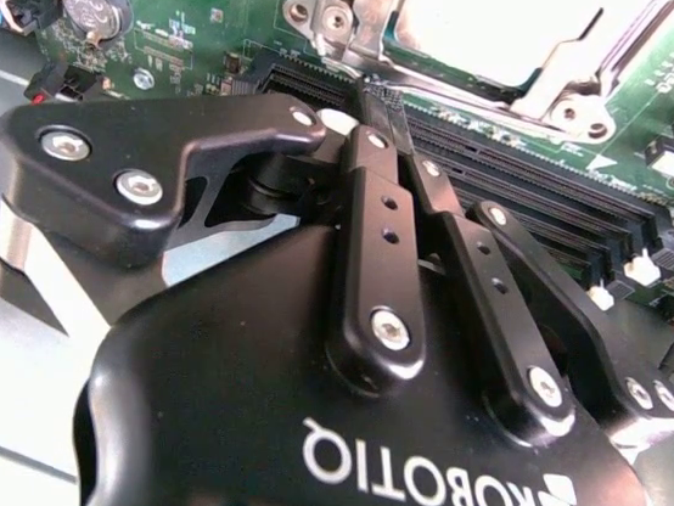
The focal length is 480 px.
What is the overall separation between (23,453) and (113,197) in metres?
0.09

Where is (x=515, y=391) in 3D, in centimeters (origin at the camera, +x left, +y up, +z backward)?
(-2.9, -2.3, -8.0)

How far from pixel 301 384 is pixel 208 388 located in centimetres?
1.3

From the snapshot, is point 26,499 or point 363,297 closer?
point 363,297

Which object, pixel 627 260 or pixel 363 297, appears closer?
pixel 363 297

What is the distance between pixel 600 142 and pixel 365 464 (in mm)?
121

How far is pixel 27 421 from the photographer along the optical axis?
12.5 centimetres

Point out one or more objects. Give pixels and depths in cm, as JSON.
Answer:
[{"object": "cpu cover", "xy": [569, 72], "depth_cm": 12.2}]

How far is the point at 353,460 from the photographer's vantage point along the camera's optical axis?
0.07 metres

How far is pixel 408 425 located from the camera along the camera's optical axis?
74 millimetres

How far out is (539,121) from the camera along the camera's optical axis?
0.447ft

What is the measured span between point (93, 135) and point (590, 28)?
0.11 m

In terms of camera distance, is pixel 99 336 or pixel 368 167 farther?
pixel 368 167

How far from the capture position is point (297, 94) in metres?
0.15

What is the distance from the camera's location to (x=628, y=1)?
10.8 cm

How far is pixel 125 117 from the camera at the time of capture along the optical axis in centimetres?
9.3

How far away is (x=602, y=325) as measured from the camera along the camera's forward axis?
0.365 feet

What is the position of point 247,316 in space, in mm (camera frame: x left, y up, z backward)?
(14, -10, -76)
